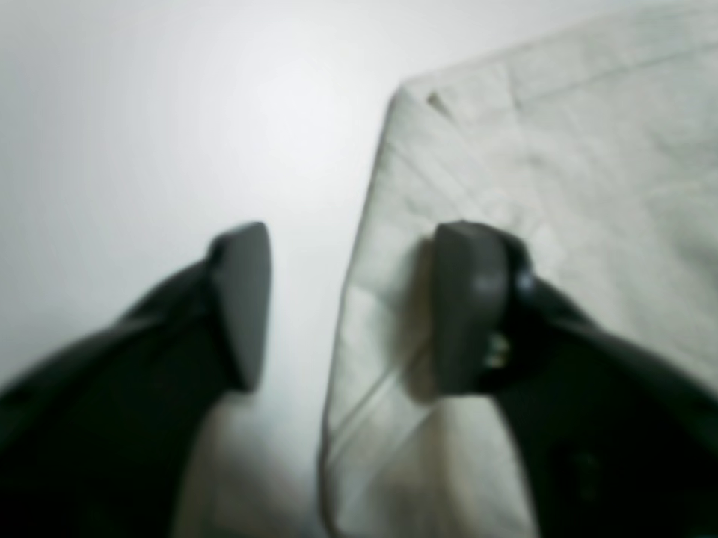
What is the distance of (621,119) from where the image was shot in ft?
0.46

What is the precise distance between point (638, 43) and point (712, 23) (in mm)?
33

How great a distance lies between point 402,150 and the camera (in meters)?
0.12

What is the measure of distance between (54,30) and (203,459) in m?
0.12

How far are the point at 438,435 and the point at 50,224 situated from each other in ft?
0.39

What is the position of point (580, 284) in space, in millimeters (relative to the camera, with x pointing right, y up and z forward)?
(75, -5, 138)

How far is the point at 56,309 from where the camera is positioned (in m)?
0.10

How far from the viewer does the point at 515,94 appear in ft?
0.43

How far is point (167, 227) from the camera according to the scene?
107mm

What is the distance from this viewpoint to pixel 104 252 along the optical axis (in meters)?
0.10

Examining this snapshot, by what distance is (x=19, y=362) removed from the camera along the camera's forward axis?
3.97 inches

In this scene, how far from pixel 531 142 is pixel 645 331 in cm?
8.0

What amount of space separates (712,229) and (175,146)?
0.18m

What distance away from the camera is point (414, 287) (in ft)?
0.40

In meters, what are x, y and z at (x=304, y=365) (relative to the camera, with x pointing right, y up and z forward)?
(-0.016, -0.029, 0.120)

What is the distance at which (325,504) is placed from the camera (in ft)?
0.40

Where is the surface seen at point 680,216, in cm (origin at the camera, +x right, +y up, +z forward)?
(11.6, 1.9, 14.7)

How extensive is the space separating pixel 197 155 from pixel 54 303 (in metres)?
0.05
